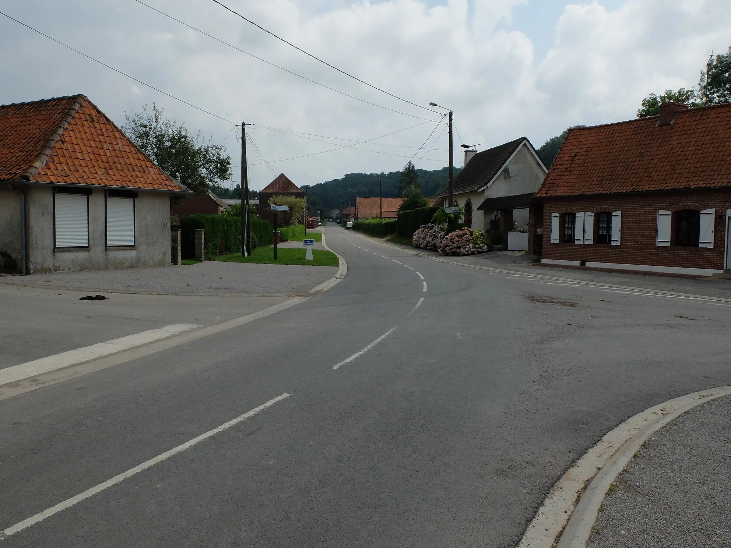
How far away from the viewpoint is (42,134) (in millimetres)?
21639

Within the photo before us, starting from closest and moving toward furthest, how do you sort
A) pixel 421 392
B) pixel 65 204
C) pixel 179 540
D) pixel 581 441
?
pixel 179 540 < pixel 581 441 < pixel 421 392 < pixel 65 204

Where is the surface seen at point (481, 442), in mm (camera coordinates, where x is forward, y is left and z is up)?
(5737, -1099, -1603)

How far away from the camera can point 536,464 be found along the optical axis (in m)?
5.24

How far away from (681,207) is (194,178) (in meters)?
31.3

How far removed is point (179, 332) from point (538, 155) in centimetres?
4121

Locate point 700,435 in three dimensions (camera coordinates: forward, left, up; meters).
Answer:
(5.79, -3.21, -1.55)

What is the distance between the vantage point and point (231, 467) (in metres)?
5.06

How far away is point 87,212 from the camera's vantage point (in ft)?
70.0

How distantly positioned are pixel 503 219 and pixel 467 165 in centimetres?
1529

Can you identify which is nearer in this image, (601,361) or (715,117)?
(601,361)

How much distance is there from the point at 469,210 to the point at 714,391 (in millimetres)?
41864

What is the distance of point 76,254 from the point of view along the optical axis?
829 inches

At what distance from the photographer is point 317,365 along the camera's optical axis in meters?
8.80

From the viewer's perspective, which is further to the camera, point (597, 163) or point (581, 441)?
point (597, 163)

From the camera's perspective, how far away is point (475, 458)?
537cm

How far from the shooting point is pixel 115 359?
9321 mm

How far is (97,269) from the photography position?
21.9 metres

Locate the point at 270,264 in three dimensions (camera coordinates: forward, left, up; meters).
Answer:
(28.56, 4.48, 0.45)

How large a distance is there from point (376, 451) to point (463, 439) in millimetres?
920

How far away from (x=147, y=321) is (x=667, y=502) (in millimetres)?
10663

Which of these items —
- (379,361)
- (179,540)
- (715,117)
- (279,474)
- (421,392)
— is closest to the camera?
(179,540)

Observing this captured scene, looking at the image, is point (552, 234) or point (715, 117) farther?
point (552, 234)
